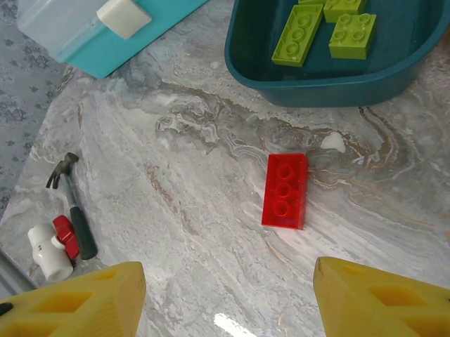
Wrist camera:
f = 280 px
remaining gripper advance to the red lego at [286, 180]	13.9 centimeters.
fingertip centering move for the dark teal tub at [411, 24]	Right 15.7 centimeters / up 8.4 centimeters.
end effector approach distance the dark teal tub	19.1 centimeters.
the red lego at [286, 180] lateral displacement from the jaws	Right 5.1 centimeters.
